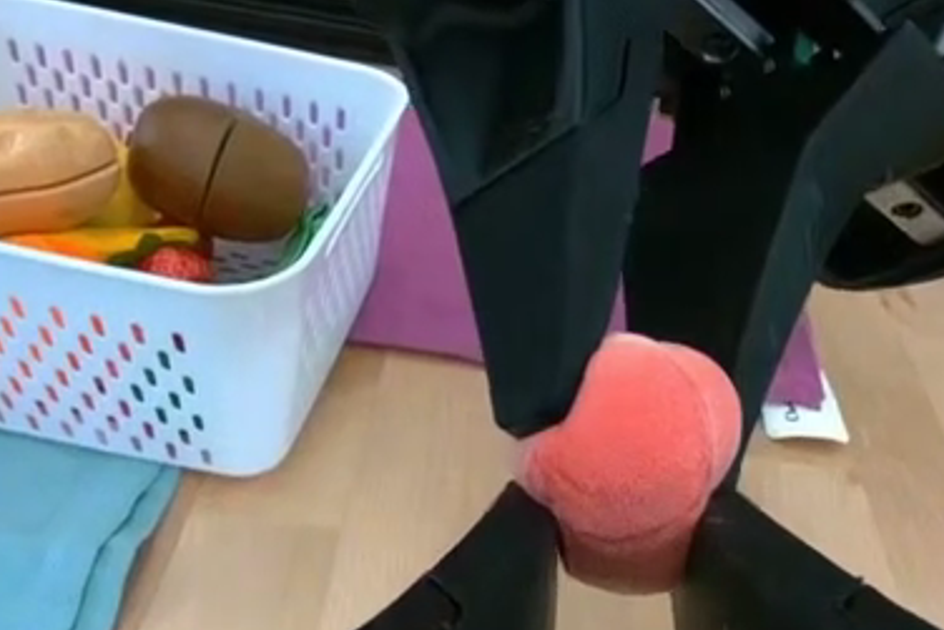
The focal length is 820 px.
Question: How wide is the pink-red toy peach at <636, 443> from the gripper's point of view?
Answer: 1.9 cm

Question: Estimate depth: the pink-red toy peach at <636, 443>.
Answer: 9.0 cm

